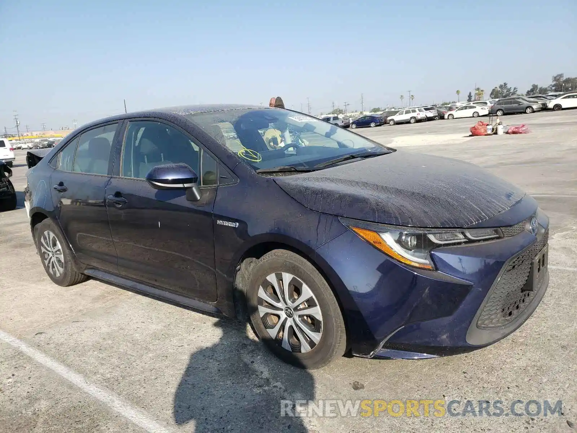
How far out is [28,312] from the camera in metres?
4.13

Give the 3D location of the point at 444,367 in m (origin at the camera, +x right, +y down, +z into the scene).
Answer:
(0.93, 0.90, 2.79)

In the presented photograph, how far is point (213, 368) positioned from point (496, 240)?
185 centimetres

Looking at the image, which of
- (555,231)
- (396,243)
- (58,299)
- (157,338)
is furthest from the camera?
(555,231)

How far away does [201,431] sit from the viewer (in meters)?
2.39

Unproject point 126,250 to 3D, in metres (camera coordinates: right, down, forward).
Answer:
(-1.28, 0.27, 3.71)

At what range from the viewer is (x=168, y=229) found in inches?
130

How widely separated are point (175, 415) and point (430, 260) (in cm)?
158

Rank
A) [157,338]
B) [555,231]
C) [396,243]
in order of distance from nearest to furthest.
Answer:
[396,243]
[157,338]
[555,231]

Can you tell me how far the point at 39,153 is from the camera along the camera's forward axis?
6.39 meters

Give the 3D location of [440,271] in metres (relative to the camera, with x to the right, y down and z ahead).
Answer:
(0.76, 0.28, 2.34)

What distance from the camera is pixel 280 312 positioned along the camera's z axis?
2.84 metres

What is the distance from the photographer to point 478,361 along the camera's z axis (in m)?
2.82

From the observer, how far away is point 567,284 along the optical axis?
3.81 m

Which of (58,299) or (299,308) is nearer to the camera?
(299,308)

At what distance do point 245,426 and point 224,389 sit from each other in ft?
1.24

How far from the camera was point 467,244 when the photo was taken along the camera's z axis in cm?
241

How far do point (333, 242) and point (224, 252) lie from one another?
84 centimetres

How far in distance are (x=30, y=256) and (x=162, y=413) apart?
4345mm

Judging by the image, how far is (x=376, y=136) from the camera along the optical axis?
29188mm

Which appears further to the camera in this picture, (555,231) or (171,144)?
(555,231)

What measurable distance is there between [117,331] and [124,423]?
1.23 metres

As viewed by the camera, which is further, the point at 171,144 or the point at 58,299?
the point at 58,299
